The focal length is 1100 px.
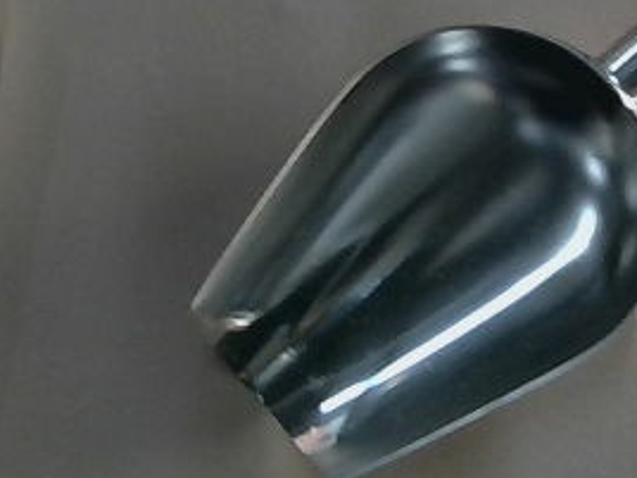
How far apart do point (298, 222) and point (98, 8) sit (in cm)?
9.8

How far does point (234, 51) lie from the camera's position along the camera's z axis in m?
0.34

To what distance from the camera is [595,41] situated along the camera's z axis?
12.52 inches

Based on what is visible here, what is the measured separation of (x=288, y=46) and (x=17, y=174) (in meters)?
0.10

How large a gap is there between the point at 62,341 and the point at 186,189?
62mm

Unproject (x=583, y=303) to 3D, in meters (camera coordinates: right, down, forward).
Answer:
(0.072, 0.018, 0.298)

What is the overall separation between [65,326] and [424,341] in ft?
0.39

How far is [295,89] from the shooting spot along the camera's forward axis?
342 millimetres

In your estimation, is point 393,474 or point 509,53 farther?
point 393,474

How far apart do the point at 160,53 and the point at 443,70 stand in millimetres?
101

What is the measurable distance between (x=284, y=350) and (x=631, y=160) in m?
0.12

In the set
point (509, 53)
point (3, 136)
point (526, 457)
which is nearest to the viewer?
point (509, 53)

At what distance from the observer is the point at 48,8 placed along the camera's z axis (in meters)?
0.36

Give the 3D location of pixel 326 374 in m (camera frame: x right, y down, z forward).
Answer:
(0.003, 0.040, 0.335)

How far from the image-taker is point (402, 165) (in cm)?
30.7

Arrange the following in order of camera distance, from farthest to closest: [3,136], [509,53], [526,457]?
1. [3,136]
2. [526,457]
3. [509,53]

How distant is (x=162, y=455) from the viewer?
1.200 feet

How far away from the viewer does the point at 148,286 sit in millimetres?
360

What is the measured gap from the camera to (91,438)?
370mm

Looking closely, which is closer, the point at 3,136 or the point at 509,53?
the point at 509,53

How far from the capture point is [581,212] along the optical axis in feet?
0.97

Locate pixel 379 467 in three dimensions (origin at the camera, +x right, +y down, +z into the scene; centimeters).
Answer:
(1.9, 7.0, 34.9)
